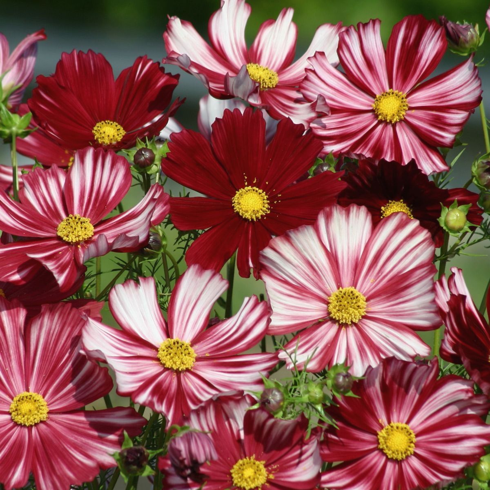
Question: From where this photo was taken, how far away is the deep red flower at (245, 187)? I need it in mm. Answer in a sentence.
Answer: As far as I can tell, the deep red flower at (245, 187) is 470 millimeters from the camera.

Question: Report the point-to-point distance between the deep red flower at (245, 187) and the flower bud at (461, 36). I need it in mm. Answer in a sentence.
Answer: The estimated distance from the flower bud at (461, 36) to the deep red flower at (245, 187) is 121 millimeters.

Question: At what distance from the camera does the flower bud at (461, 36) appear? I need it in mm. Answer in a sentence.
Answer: The z-distance from the camera to the flower bud at (461, 36) is 502 millimeters.

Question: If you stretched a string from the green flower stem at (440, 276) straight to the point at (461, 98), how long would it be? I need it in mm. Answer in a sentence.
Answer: Taking depth into account, the green flower stem at (440, 276) and the point at (461, 98) are 78 millimeters apart.

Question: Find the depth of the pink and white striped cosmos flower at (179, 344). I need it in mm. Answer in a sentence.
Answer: As far as I can tell, the pink and white striped cosmos flower at (179, 344) is 429 millimeters from the camera.

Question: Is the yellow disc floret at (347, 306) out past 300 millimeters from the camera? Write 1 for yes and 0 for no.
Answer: 1

